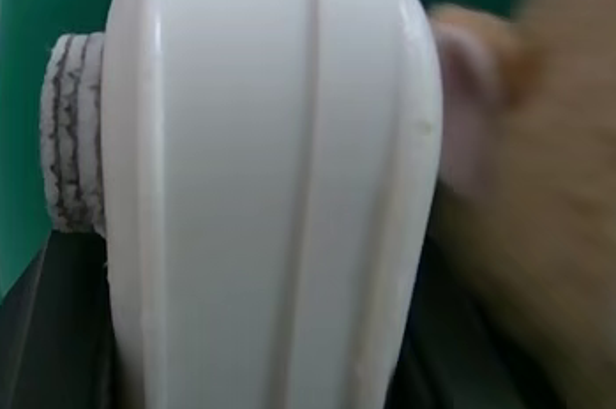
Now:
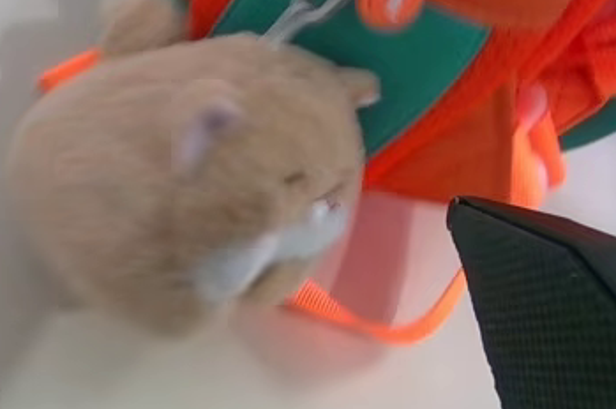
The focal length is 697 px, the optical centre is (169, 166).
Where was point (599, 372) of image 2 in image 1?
on the gripper
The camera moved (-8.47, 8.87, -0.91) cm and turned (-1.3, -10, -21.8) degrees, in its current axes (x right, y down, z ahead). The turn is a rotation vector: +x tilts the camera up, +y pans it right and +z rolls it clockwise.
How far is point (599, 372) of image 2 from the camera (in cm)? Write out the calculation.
In image 1: it moves with the camera, so can't triangulate
Depth ≈ 6.9 cm
